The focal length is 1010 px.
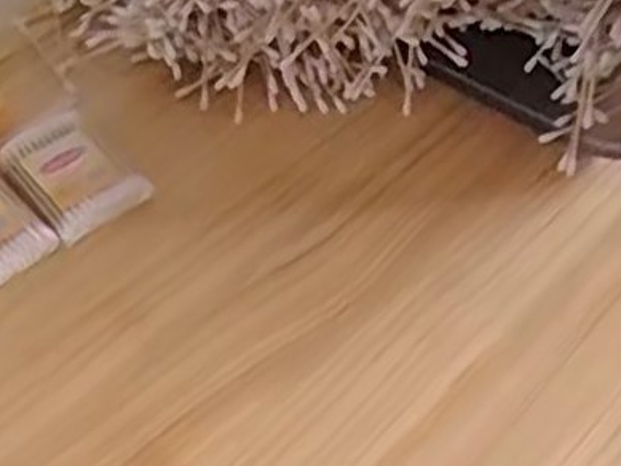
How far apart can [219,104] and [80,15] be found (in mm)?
108

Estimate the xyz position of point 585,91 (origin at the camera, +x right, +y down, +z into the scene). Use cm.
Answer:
(15.9, -8.2, 58.6)

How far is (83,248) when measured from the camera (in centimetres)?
52.8

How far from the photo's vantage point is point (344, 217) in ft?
1.810

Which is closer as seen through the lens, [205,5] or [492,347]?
[492,347]

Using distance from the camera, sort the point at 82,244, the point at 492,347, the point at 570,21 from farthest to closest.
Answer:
the point at 570,21, the point at 82,244, the point at 492,347

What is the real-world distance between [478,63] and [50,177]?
0.874 feet

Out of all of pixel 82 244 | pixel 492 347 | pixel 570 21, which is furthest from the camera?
pixel 570 21

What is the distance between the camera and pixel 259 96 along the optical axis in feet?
2.032

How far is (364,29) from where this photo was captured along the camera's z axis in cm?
60.3

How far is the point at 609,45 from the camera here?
1.871 ft

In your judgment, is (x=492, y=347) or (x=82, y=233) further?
(x=82, y=233)

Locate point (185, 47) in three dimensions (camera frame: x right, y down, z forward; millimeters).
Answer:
(-76, -113, 619)

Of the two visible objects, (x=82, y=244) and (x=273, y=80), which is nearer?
(x=82, y=244)

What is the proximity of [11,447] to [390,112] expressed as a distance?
291 mm

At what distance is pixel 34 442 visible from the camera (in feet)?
1.549

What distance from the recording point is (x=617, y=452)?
469 millimetres

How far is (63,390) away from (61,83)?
0.689 feet

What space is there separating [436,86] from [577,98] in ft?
0.285

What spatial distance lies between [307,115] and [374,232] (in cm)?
10.0

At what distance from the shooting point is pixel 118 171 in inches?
21.90

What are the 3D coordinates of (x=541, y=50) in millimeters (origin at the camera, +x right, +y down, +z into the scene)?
(140, -111, 614)

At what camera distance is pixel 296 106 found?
613 mm
